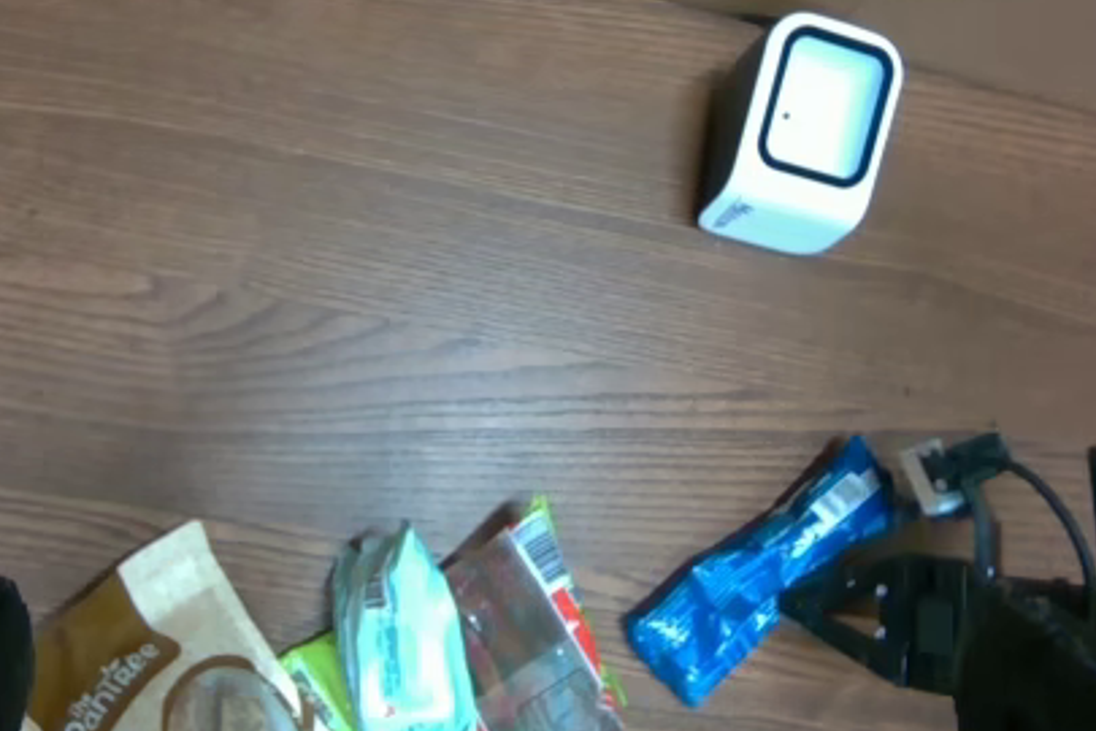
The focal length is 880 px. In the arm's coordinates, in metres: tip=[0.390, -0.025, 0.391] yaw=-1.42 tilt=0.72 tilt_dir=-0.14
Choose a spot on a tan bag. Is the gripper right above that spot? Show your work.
Tan bag: pixel (166, 707)
Going straight down, the gripper lands at: (294, 545)
Gap right in the image ~ -0.057 m
Gap up in the image ~ -0.072 m
Image right, in the arm's axes = (cos(yaw), sin(yaw)) = (cos(-1.42), sin(-1.42)) = (0.150, -0.989)
Image up, in the arm's axes = (-sin(yaw), cos(yaw)) = (0.989, 0.150)
Move = gap right * image right + gap up * image up = -0.057 * (0.150, -0.989) + (-0.072) * (0.989, 0.150) = (-0.080, 0.046) m
New position = tip + move = (0.390, -0.025) + (-0.080, 0.046) = (0.310, 0.021) m
Distance to move = sqrt((-0.080)**2 + 0.046**2) = 0.092 m
Lined up (within 0.02 m)? 0.092 >= 0.02, so no
